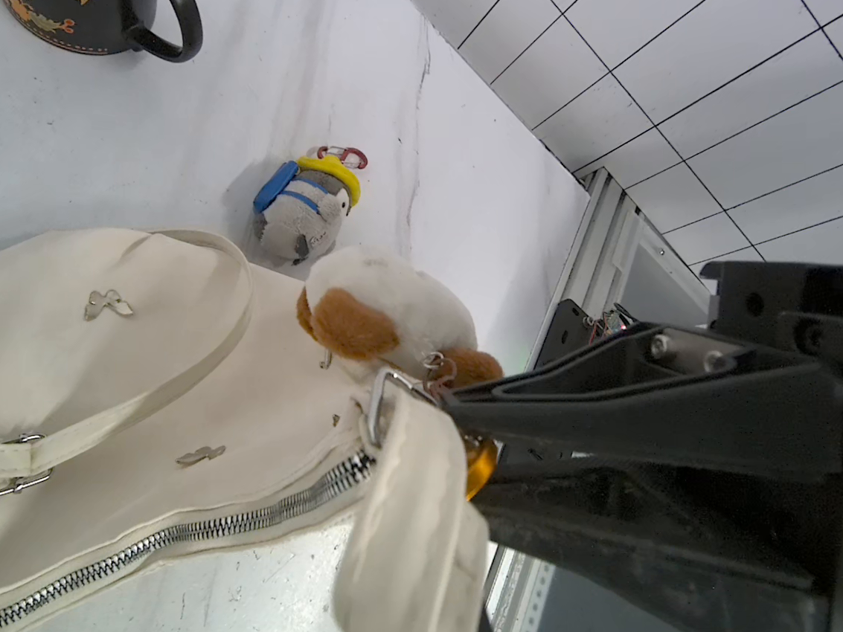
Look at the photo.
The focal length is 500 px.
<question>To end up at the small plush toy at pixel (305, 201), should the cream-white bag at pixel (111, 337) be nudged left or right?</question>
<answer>right</answer>
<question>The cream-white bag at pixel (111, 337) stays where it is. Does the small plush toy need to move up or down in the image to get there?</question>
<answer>down</answer>
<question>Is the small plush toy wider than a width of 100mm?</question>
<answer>no</answer>
